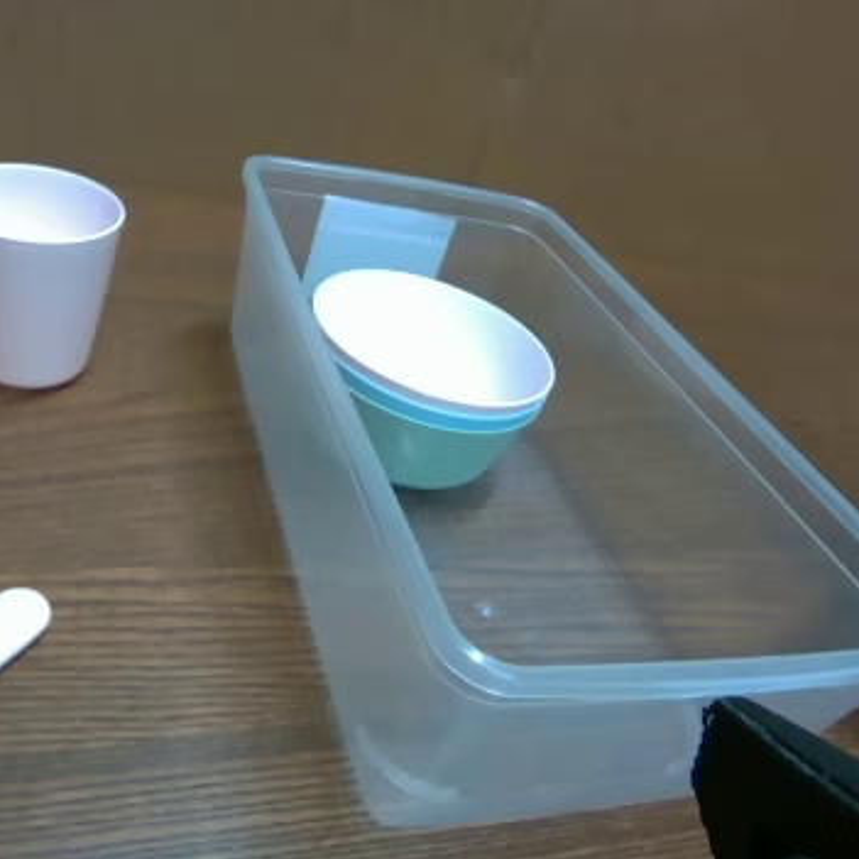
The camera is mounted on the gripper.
Question: In the picture, is moving to the white cup from the centre a move towards or away from the right edge?
Answer: away from

Question: In a list sorted by increasing x-coordinate, would an object exactly at the image centre come after or before the white cup?
Answer: after

